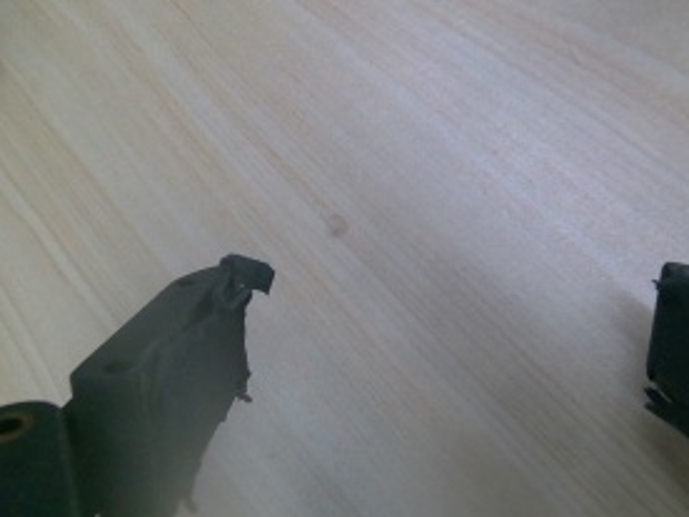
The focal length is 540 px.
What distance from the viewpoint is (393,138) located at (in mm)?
141

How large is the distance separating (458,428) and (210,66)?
12.8 cm

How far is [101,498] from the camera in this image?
68 mm

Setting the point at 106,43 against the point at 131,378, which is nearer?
the point at 131,378

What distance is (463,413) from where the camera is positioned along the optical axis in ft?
0.393

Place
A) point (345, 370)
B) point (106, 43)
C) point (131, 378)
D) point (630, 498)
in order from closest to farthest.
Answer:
point (131, 378) < point (630, 498) < point (345, 370) < point (106, 43)

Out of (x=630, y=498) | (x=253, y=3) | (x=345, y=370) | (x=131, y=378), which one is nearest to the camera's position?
(x=131, y=378)

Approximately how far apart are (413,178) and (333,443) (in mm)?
68

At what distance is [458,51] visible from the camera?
13.9cm

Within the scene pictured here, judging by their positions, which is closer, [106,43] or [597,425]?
[597,425]

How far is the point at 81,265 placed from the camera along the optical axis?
173 millimetres

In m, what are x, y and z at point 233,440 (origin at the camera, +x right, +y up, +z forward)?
(-0.028, -0.046, 0.140)

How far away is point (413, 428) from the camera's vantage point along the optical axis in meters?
0.123

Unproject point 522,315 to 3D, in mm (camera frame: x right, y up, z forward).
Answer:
(40, -13, 119)

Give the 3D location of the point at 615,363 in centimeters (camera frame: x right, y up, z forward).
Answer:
(5.7, -2.2, 11.0)

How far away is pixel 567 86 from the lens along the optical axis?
12.6 centimetres

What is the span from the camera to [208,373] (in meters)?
0.082

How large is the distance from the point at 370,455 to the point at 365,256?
4.8 cm

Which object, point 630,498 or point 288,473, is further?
point 288,473

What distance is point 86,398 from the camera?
0.217ft

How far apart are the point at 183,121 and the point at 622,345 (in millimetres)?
137

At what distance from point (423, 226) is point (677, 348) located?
66 mm

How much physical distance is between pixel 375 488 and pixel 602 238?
0.251 ft
